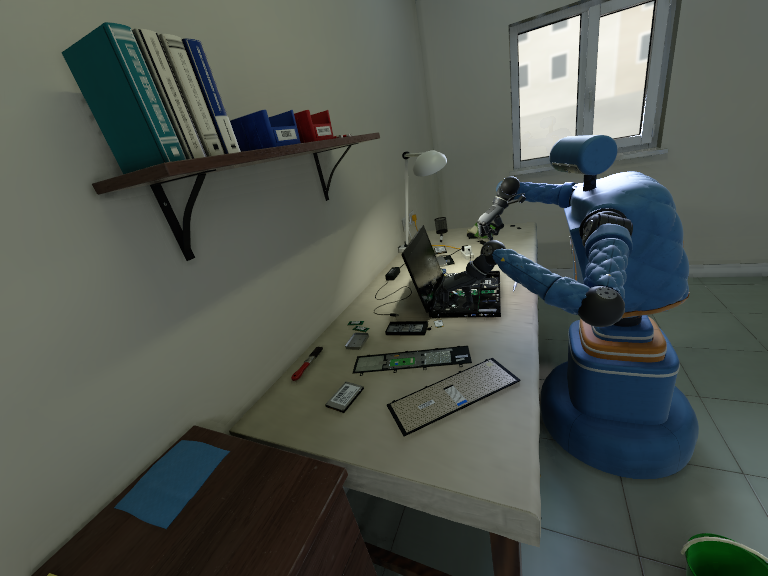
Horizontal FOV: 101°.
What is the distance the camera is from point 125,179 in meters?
0.582

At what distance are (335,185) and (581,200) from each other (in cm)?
94.8

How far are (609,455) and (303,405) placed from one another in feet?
3.948

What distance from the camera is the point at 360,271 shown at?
159.7 cm

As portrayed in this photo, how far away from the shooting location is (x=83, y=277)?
62.0 centimetres

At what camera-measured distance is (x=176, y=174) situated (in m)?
0.545

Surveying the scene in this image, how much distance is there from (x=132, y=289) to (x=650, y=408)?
170.7 cm

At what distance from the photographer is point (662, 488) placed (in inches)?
47.83

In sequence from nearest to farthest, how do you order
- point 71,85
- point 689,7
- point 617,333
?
point 71,85 < point 617,333 < point 689,7

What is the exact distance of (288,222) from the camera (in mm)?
1134

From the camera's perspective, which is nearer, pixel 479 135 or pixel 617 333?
pixel 617 333

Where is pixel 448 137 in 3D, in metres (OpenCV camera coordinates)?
(0.541, -1.262, 2.669)

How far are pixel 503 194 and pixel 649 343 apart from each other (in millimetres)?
772

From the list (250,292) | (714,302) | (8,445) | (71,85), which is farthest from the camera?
(714,302)

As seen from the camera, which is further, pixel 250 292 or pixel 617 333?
pixel 617 333

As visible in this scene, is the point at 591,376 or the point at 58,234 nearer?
the point at 58,234

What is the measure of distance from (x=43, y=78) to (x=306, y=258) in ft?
2.523

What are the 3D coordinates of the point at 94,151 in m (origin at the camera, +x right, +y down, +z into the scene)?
(-0.579, -0.273, 0.637)

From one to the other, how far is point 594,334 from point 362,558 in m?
1.146

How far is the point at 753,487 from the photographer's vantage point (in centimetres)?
116.0

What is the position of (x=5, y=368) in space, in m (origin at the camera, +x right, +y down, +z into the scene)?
(-0.629, 0.134, 0.529)

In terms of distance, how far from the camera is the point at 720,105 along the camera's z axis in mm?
1991

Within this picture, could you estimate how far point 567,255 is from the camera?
2.727 m
